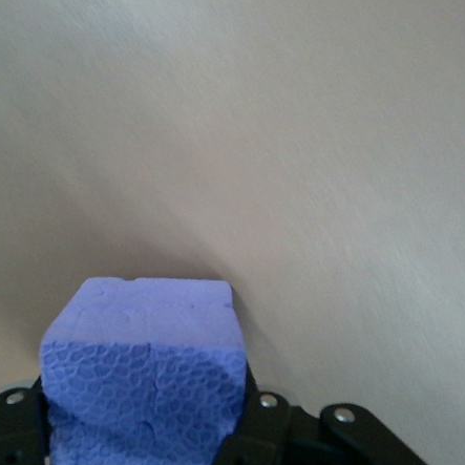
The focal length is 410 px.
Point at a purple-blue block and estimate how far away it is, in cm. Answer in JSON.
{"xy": [144, 355], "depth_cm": 11.4}
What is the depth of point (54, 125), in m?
0.167
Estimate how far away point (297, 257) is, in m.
0.164
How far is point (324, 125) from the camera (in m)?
0.156
